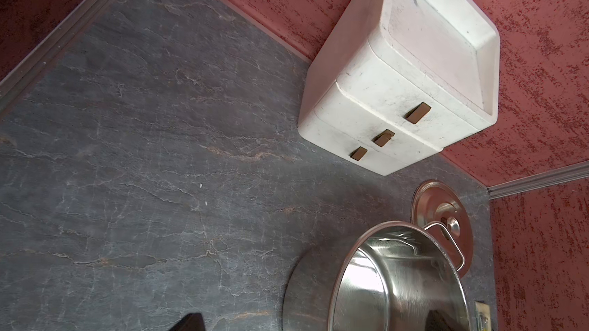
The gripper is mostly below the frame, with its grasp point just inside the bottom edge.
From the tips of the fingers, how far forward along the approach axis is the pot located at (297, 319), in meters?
0.159 meters along the approach axis.

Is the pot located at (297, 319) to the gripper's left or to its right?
That's left.

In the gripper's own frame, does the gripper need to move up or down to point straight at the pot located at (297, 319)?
It's down in the gripper's frame.

